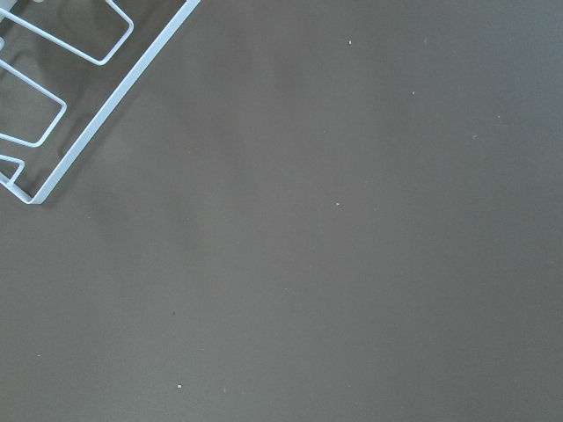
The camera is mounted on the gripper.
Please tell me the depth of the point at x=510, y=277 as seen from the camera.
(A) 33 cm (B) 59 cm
A

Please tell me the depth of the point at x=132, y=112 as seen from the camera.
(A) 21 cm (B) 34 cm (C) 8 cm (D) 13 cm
B

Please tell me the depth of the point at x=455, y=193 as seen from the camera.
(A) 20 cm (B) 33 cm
B

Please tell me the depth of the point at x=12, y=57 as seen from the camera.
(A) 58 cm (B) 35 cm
B

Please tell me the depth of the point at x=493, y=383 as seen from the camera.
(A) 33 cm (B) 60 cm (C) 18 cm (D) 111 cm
A

